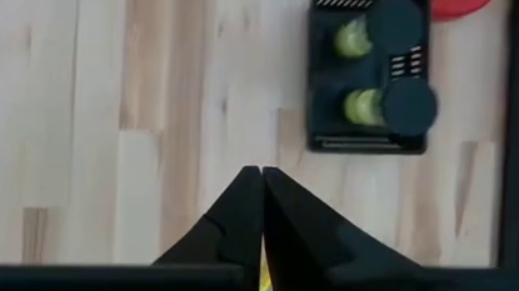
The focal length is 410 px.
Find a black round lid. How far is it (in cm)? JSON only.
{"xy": [410, 99], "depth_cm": 31.7}
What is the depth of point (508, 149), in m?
0.429
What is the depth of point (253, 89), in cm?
40.7
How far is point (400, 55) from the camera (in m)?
0.393
